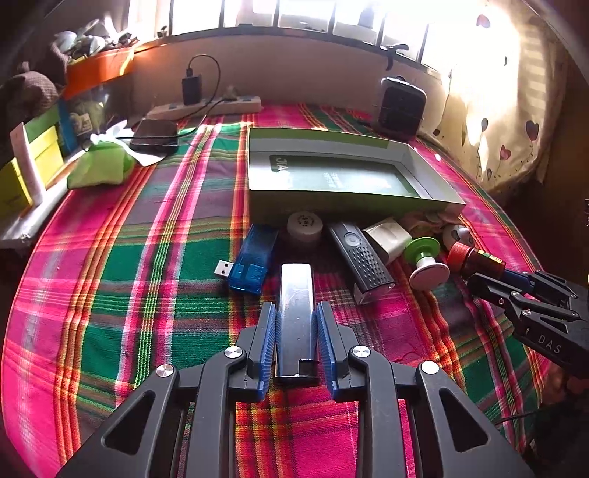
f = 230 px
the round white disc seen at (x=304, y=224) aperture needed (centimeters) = 2.7
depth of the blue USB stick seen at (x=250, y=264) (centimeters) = 14.7
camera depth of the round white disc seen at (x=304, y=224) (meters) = 0.171
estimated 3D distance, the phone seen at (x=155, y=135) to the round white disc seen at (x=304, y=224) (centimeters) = 28.3
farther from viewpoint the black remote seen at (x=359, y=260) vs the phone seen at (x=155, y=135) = phone
